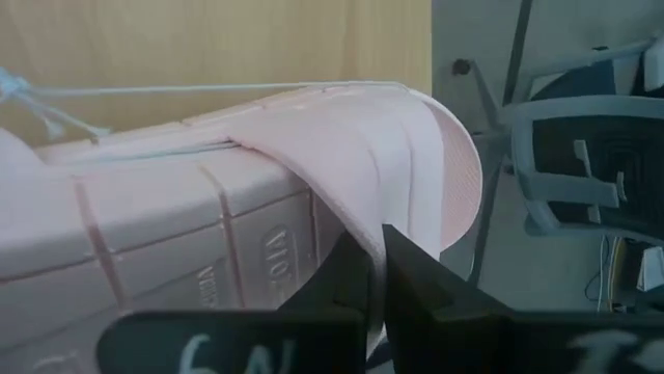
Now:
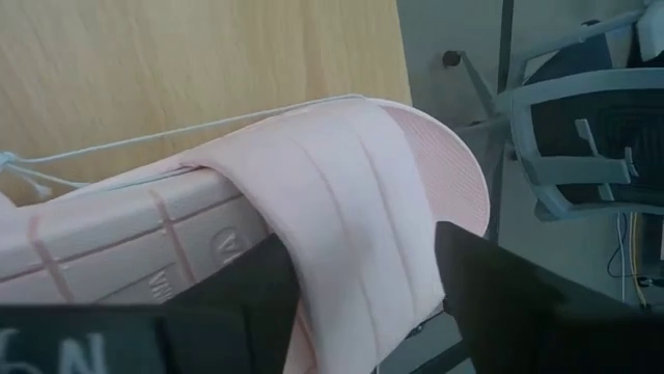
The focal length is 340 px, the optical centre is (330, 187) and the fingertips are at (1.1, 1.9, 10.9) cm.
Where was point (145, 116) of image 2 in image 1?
[185, 67]
